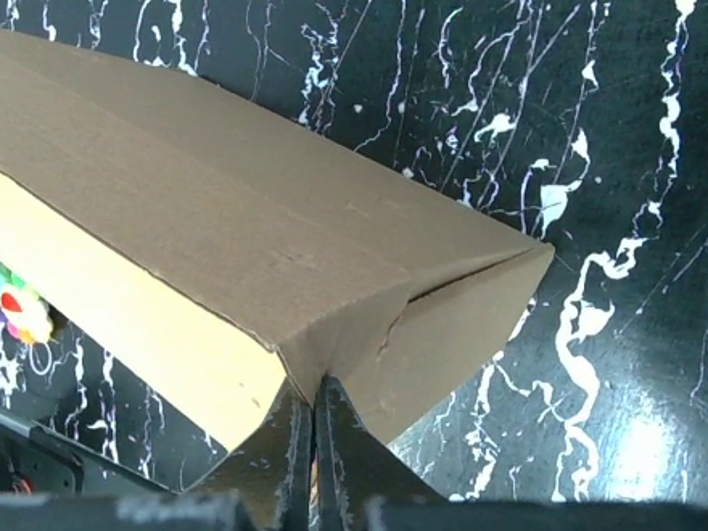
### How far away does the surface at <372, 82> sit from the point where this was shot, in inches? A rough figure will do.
~14 inches

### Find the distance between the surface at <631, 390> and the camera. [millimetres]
~311 millimetres

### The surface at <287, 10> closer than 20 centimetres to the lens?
No

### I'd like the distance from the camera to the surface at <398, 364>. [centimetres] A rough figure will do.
~17 centimetres

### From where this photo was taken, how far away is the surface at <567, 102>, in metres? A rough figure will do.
~0.32 metres

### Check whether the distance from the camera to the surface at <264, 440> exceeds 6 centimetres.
Yes

